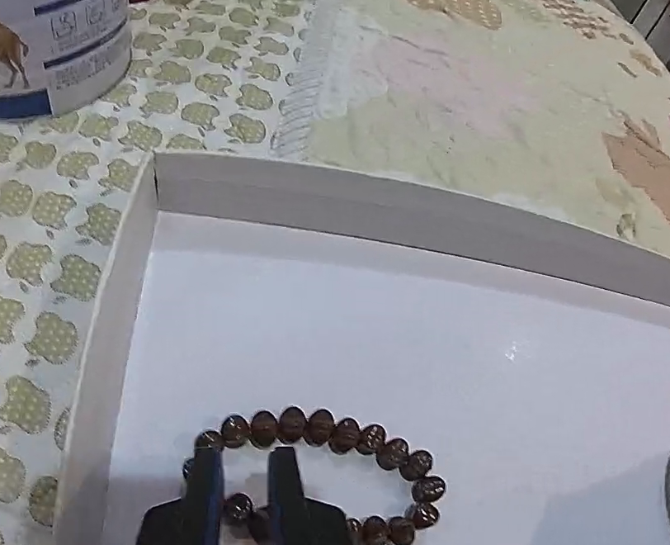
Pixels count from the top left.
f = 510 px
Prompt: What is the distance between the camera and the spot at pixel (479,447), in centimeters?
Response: That's 17.8cm.

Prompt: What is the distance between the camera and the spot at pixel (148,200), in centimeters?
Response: That's 17.6cm.

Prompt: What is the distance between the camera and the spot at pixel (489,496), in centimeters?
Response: That's 16.9cm.

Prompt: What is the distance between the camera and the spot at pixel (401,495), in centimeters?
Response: That's 16.1cm.

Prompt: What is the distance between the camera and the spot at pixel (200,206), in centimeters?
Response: That's 19.4cm.

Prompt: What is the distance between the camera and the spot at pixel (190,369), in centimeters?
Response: That's 16.5cm.

